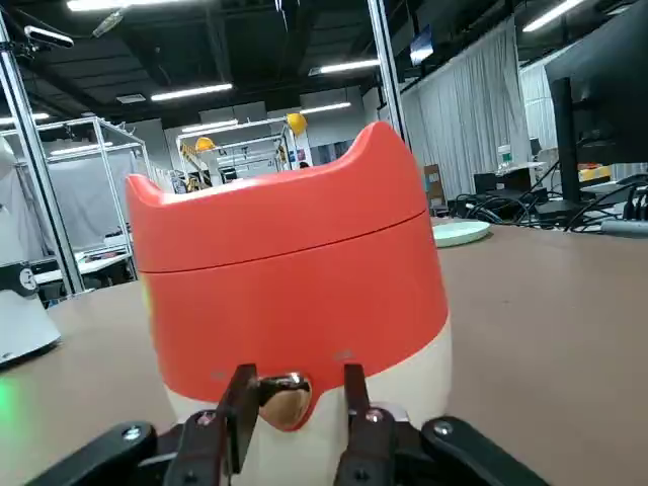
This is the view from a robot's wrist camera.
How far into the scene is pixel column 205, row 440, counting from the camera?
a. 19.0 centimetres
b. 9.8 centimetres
b

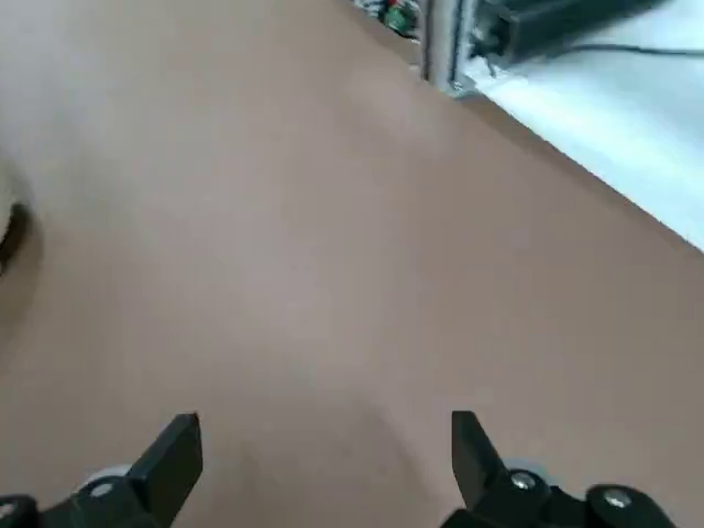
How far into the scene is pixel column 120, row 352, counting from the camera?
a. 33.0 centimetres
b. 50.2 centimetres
a

